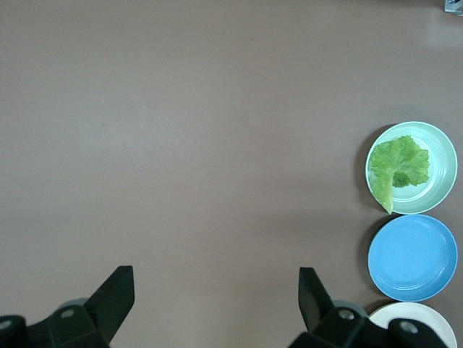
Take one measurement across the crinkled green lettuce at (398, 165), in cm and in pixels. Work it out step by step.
True size ≈ 13.8 cm
Endpoints: (372, 189), (419, 147)
Size in pixels = √((419 - 372)² + (189 - 147)²) = 63 px
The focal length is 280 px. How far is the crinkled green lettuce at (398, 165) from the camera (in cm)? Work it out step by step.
Depth = focal length · true size / size in pixels = 280 · 13.8 / 63 = 61.3 cm
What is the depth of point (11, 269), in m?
0.628
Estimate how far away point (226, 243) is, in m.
0.629
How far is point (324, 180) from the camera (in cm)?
62.1
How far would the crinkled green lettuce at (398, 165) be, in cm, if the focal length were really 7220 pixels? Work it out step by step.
Depth = focal length · true size / size in pixels = 7220 · 13.8 / 63 = 1581.5 cm
